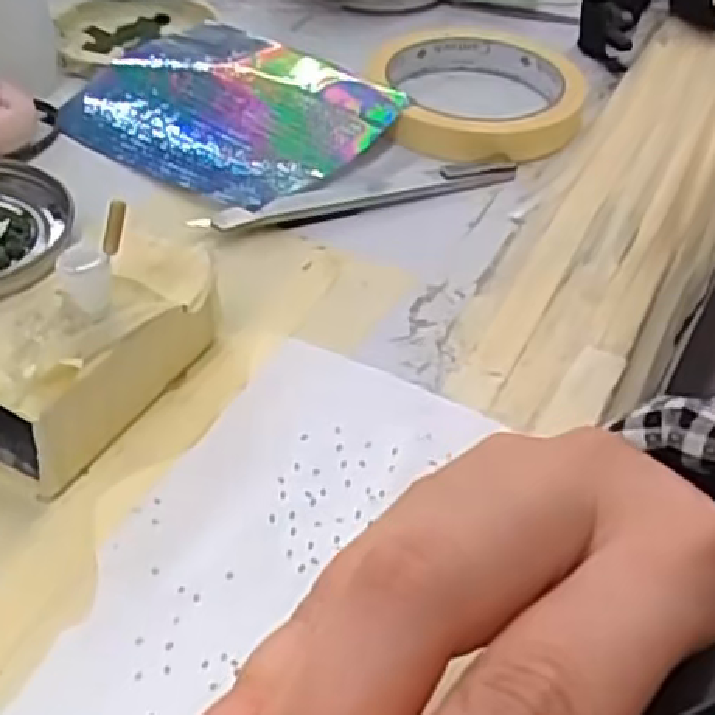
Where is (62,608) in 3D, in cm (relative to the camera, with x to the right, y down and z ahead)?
(-7.2, 6.1, 24.1)

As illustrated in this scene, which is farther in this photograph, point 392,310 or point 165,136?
point 165,136

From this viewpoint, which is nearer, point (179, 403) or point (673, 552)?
point (673, 552)

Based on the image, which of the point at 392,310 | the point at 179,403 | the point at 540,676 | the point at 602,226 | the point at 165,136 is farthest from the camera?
the point at 165,136

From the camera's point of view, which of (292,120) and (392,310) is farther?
(292,120)

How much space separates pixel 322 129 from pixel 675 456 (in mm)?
224

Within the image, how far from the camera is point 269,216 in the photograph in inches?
14.15

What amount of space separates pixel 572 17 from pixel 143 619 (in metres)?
0.405

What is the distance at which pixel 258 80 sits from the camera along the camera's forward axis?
426mm

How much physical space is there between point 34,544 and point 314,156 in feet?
0.649

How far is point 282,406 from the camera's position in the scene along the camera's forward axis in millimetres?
295

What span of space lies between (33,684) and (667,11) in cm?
47.4

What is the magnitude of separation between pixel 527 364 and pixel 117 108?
8.57 inches

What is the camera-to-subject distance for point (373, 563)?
0.134 meters

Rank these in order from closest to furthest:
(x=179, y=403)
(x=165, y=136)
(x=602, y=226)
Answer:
(x=179, y=403), (x=602, y=226), (x=165, y=136)

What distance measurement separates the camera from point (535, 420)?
0.982 feet

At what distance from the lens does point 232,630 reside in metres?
0.240

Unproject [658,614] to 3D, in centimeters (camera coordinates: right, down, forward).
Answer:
(4.2, 3.5, 13.6)

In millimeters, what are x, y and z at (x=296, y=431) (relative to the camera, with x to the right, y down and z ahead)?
(-18, 22, 288)

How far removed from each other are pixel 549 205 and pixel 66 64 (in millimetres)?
229

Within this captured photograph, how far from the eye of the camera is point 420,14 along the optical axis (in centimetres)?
51.9

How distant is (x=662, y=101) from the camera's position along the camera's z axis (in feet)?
1.443

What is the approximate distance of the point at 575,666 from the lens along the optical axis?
128 millimetres
